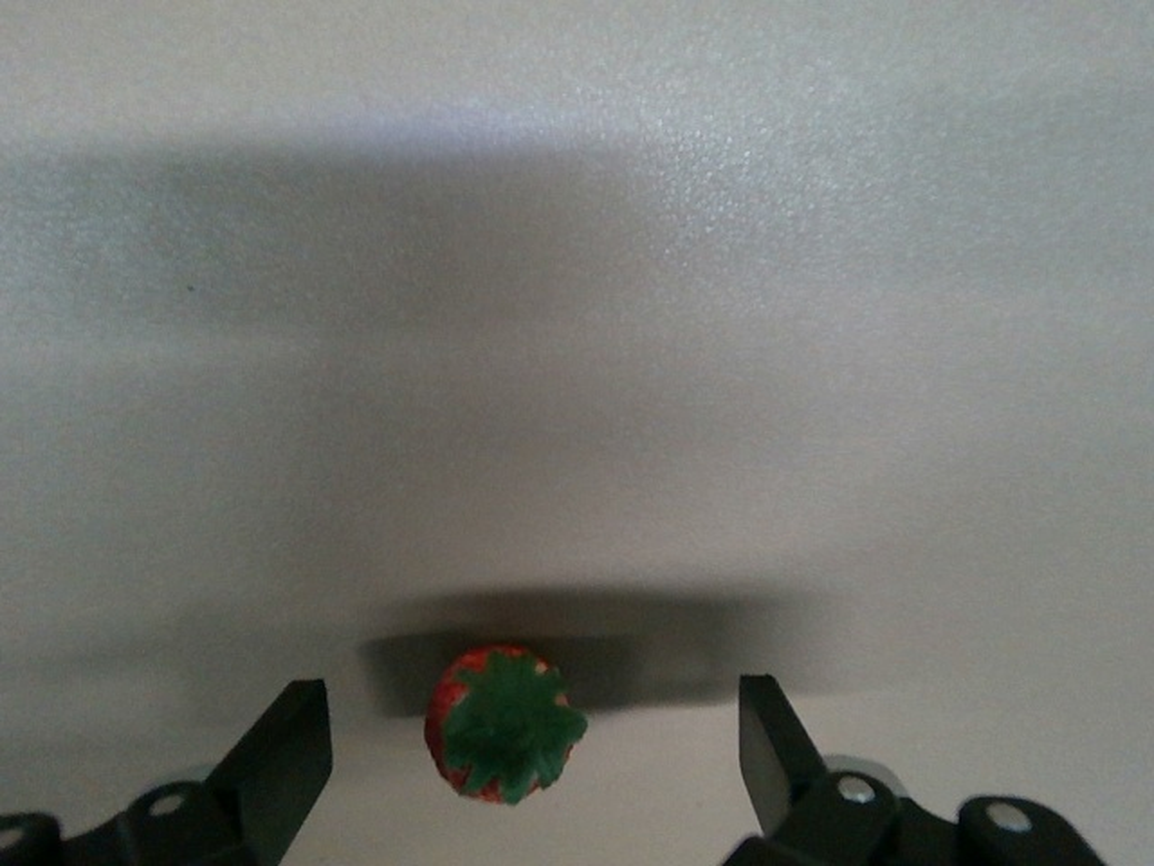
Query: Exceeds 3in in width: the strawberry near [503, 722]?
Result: no
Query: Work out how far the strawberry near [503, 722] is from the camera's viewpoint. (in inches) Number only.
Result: 5.5
